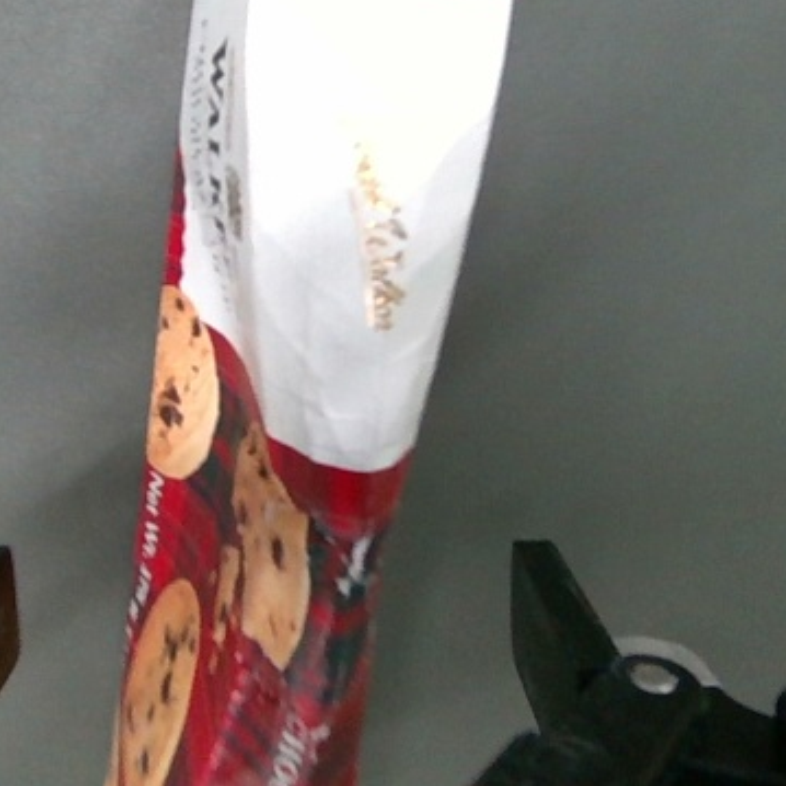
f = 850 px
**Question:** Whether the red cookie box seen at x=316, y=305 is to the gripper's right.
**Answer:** yes

